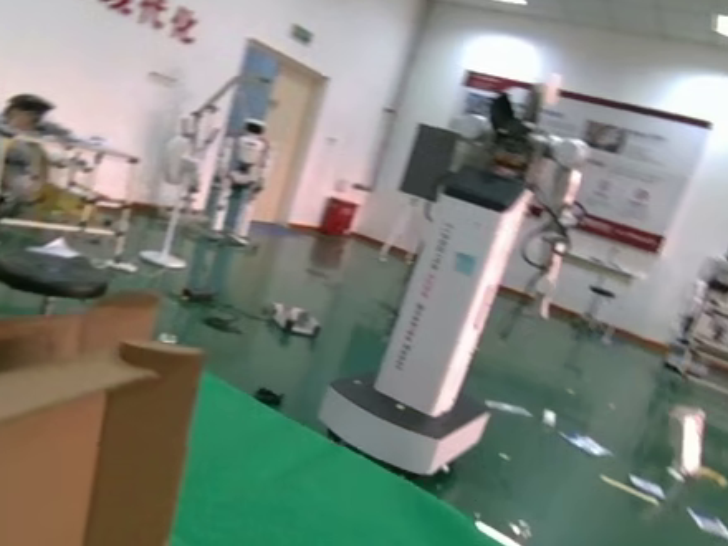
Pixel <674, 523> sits 10 ft from the camera.
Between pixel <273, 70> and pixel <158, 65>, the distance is 5 ft.
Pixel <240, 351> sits 11 ft from the camera.
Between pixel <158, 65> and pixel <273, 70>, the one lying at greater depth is pixel <273, 70>.
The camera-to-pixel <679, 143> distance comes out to 24 ft.
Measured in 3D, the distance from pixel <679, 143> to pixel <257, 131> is 15 ft.
